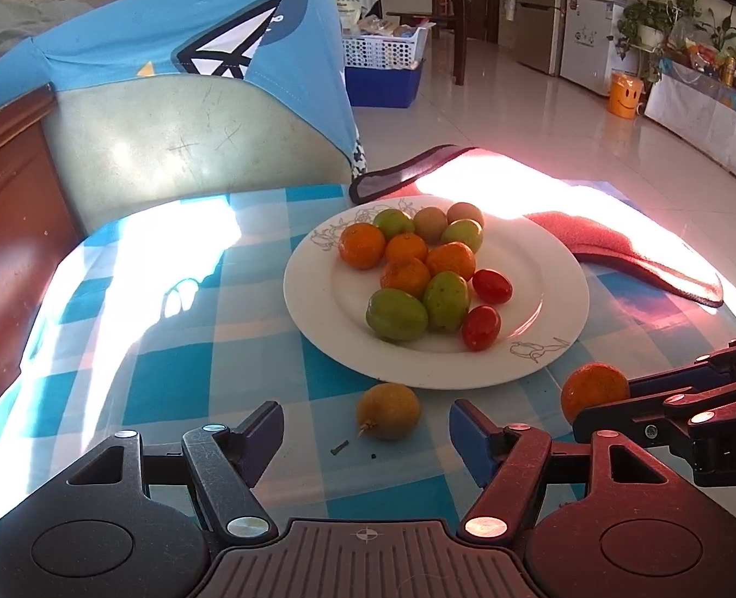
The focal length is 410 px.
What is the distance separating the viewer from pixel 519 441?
9.2 centimetres

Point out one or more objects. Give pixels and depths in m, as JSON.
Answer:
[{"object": "round orange mandarin", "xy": [594, 390], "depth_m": 0.146}, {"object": "yellowish fruit", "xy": [388, 410], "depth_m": 0.180}, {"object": "checked cloth", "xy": [194, 349], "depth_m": 0.241}]

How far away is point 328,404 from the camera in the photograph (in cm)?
20.7

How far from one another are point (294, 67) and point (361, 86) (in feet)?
4.894

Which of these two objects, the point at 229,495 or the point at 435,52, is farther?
the point at 435,52

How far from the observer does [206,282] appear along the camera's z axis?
0.293 m

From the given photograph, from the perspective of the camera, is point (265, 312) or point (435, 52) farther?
point (435, 52)

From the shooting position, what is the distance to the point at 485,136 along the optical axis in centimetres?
141.8

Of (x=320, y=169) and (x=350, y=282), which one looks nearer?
(x=350, y=282)

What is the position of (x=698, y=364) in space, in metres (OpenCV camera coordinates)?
(0.137, 0.026, 0.126)

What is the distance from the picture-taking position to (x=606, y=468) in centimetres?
7.0

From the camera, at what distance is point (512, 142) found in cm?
139.1

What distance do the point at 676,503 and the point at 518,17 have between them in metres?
3.711

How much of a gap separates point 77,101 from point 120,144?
2.77 inches

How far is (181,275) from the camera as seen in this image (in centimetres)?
30.3

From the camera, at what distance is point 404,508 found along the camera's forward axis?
0.163 m

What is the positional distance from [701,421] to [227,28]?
404mm

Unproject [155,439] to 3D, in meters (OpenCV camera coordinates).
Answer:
(-0.115, 0.075, 0.190)
